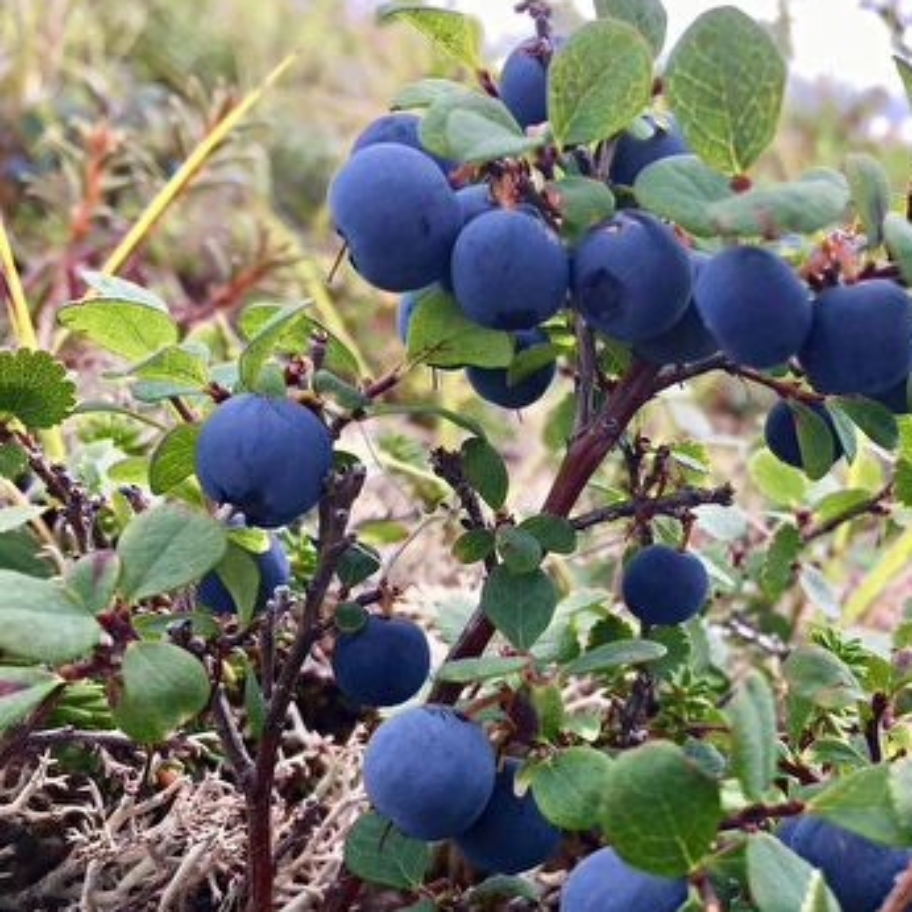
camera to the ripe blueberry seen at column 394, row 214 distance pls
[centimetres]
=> 12.6 cm.
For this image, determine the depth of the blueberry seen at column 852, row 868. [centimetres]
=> 12.2 cm.
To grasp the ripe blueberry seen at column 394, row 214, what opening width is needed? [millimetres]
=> 10 mm.
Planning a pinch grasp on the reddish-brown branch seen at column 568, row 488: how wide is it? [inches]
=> 0.1 in.
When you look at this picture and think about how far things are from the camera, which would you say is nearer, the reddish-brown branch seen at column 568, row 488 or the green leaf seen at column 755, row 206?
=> The green leaf.
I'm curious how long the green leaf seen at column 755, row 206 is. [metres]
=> 0.013 m.
